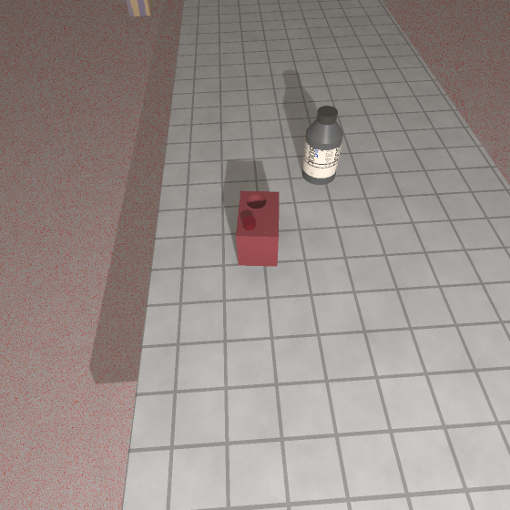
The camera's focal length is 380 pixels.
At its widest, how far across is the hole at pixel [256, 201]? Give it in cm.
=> 3 cm
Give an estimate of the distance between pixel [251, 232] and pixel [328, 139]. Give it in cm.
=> 20 cm
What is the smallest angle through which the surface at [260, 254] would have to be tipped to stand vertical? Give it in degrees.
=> 0°
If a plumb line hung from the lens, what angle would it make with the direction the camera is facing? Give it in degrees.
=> 38°
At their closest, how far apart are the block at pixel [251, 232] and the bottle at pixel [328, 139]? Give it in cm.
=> 10 cm
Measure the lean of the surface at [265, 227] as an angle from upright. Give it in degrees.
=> 90°
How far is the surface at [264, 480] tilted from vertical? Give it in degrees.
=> 90°
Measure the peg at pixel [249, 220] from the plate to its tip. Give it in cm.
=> 1 cm
